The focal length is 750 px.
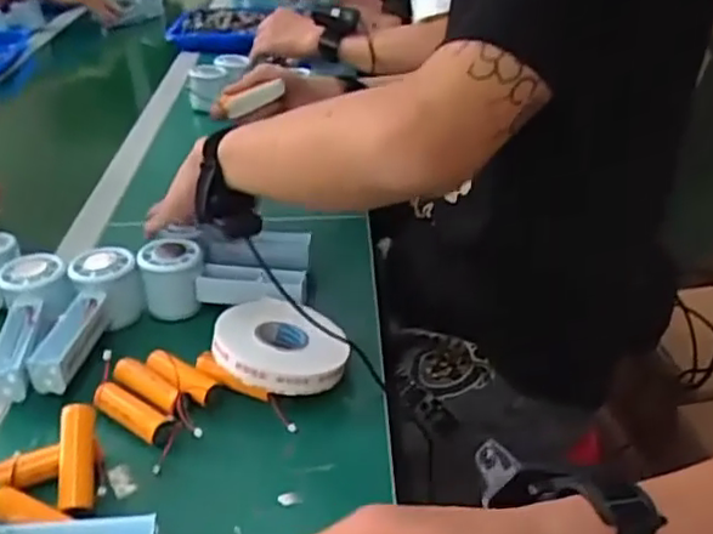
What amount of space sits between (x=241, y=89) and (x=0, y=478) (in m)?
0.461

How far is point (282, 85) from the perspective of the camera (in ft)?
2.625

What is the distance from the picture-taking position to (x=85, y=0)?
170.4 centimetres

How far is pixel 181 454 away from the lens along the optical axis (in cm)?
53.8

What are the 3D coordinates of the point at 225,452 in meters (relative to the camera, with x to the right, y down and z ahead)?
(-0.094, 0.133, 0.542)

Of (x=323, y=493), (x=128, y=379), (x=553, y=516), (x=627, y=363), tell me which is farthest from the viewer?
(x=627, y=363)

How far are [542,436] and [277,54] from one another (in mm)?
784

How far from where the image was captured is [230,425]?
1.858ft

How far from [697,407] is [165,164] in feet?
2.729

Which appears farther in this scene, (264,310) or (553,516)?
(264,310)

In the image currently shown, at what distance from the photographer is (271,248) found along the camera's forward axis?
2.377 ft

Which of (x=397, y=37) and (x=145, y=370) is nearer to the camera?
(x=145, y=370)

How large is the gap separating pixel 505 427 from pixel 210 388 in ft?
0.975

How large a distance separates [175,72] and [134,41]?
2.012 ft

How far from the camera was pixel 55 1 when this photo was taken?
1.712 m

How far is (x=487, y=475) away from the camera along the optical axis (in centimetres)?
39.5

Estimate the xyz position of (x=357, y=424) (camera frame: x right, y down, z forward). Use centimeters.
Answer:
(0.1, 11.7, 55.9)

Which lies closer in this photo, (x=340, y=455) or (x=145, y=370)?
(x=340, y=455)

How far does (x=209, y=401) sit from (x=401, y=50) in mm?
715

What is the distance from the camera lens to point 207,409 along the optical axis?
0.579 metres

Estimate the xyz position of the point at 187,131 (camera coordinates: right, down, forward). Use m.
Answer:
(-0.263, -0.211, 1.171)

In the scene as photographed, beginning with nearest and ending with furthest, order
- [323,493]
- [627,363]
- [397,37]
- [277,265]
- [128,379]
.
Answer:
1. [323,493]
2. [128,379]
3. [277,265]
4. [627,363]
5. [397,37]

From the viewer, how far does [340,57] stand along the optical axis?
4.055 feet
